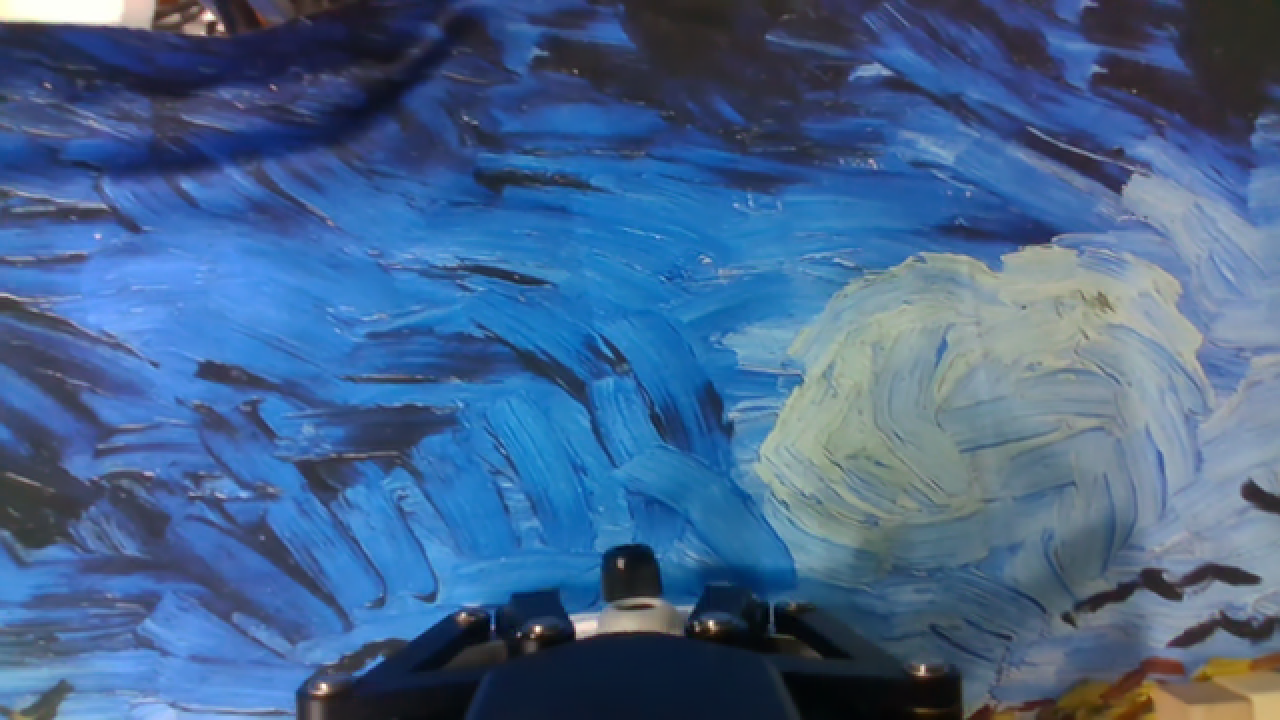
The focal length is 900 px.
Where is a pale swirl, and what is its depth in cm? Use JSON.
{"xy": [983, 433], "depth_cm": 43.1}
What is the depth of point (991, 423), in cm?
43.2
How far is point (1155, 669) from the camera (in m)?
0.429
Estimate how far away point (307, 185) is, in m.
0.423
